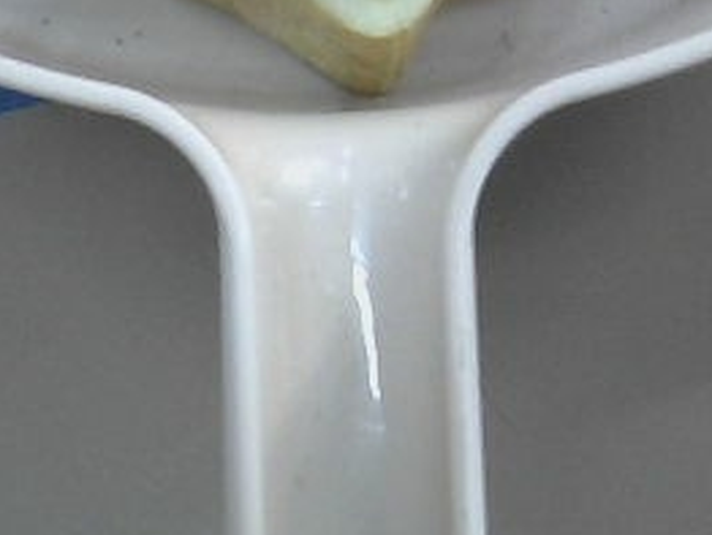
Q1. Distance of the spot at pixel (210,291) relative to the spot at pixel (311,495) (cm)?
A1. 8.5 cm

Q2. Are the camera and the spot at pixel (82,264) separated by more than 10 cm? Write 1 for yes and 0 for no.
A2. 1

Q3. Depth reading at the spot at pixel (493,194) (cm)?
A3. 23.4 cm

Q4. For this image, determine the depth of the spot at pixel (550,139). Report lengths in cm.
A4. 23.5 cm

